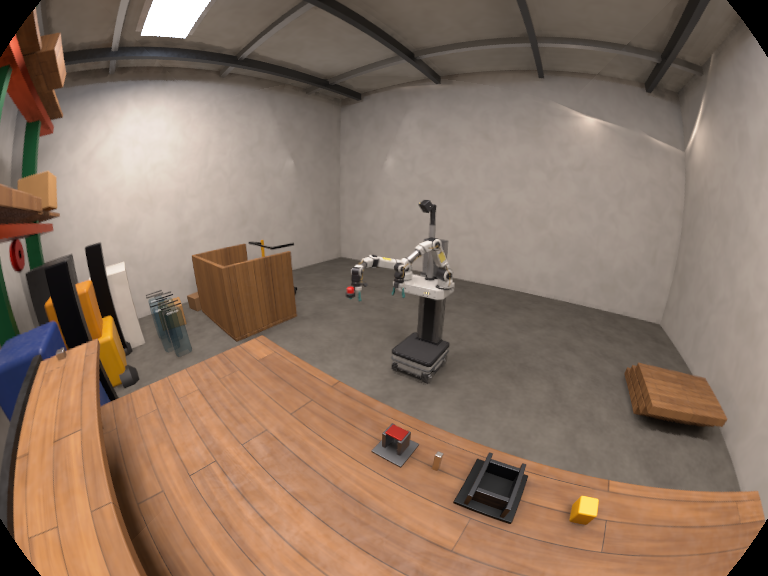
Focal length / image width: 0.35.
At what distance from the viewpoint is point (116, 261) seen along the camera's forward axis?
8.745 ft

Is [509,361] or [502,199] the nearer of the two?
[509,361]

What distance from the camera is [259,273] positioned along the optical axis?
9.549 ft

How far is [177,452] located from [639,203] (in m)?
5.65

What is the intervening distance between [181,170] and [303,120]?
9.515 feet

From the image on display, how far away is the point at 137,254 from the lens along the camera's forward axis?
2962 millimetres

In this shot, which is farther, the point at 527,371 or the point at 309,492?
the point at 527,371

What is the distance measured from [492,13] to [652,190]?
361.3 centimetres

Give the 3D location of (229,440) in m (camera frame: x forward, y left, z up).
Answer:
(0.641, 0.474, -0.468)

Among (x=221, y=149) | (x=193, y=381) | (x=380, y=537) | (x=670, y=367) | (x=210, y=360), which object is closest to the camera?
(x=380, y=537)

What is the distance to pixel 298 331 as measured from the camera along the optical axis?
3132 millimetres

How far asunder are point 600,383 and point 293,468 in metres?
2.84

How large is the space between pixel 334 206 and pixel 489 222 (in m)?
3.73

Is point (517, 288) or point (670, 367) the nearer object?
point (670, 367)

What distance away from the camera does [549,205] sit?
151.63 inches

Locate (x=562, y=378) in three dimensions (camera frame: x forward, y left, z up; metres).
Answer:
(2.162, -1.766, -0.896)

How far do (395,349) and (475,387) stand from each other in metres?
0.80

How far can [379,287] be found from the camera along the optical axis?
4704 millimetres

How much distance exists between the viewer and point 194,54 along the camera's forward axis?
7.105ft

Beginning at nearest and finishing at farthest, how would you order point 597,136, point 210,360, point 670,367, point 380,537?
point 380,537, point 210,360, point 670,367, point 597,136

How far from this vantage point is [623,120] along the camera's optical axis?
2.55 meters

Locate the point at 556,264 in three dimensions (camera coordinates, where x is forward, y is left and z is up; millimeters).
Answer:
(4042, -3013, 411)

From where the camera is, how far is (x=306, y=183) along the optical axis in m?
5.53
